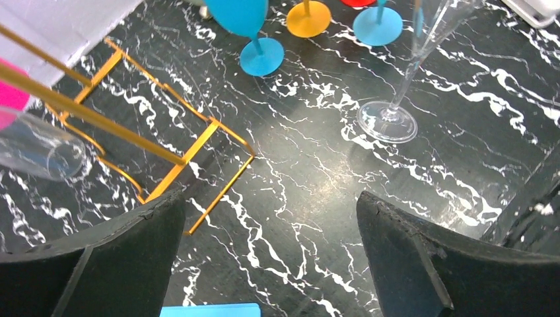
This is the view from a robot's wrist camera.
| sideways offset of the blue goblet at pixel x=240, y=14 from fingertips (cm; positive means left) | 4.0 |
| fingers to the blue goblet at pixel x=240, y=14 forward along the tool axis (cm) | 27.4 |
